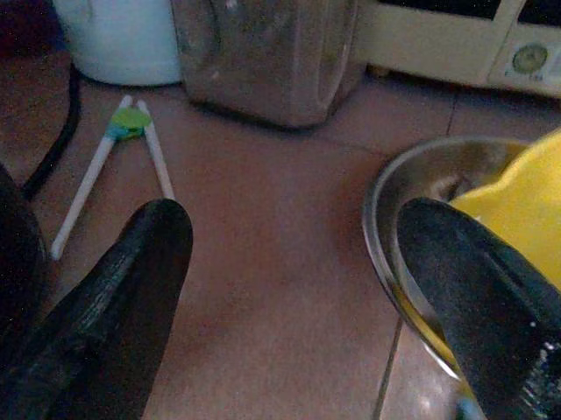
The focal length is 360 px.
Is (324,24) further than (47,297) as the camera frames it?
Yes

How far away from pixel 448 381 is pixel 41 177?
0.723 ft

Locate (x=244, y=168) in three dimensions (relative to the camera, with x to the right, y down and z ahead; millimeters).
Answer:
(-24, -24, 216)

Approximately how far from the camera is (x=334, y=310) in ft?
0.485

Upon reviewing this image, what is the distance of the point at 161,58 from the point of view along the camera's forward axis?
0.261 metres

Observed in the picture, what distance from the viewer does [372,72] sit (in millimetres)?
298

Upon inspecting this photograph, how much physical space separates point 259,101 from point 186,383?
167 mm

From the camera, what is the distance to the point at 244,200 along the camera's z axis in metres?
0.195

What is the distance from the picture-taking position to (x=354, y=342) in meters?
0.138

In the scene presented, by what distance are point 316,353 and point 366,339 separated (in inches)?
0.82

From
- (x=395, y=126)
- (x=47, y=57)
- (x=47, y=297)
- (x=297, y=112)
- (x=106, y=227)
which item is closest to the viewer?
(x=47, y=297)

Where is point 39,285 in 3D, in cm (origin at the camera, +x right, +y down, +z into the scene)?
(-9.2, 2.9, 13.3)

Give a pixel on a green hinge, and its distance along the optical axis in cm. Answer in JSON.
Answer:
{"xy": [130, 121], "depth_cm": 23.8}

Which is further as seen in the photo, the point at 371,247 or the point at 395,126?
the point at 395,126

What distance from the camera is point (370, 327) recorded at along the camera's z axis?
5.60 inches

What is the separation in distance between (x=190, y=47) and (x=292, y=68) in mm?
71

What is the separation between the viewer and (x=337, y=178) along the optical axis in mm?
211

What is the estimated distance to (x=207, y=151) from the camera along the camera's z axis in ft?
0.743
